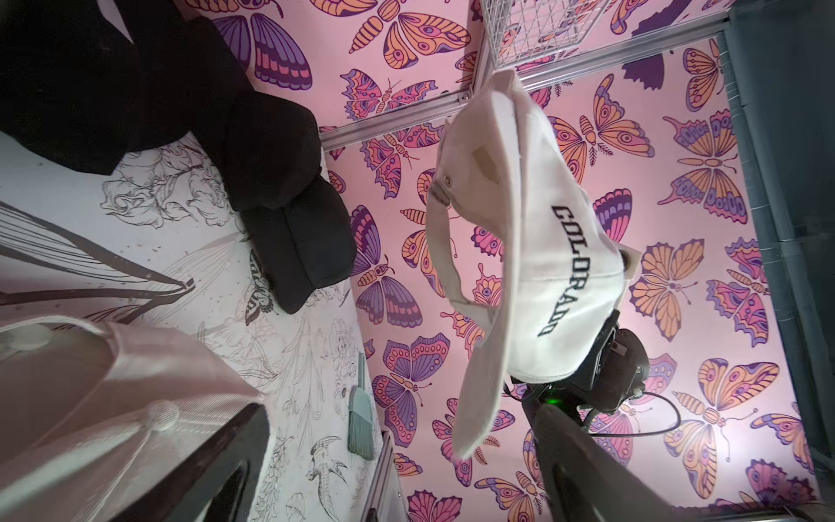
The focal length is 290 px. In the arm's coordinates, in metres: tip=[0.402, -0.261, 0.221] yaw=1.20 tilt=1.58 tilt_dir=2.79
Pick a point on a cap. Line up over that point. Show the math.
Cap: at (300, 234)
Spot straight below the gripper: (109, 482)
Gap right in the image ≈ 0.032 m
Gap up in the image ≈ 0.344 m
Image right, in the arm's axes = (cos(yaw), sin(yaw)) = (cos(1.20), sin(1.20)) = (0.362, 0.932)
Image up, in the arm's axes = (-sin(yaw), cos(yaw)) = (-0.932, 0.362)
Move = gap right · image right + gap up · image up = 0.032 · (0.362, 0.932) + 0.344 · (-0.932, 0.362) = (-0.309, 0.154) m
Goal = tip + move = (0.402, -0.261) + (-0.309, 0.154) = (0.093, -0.107) m
Length of the move = √((-0.309)² + 0.154²) = 0.345 m
Already lined up (within 0.02 m)? 0.345 ≥ 0.02, so no
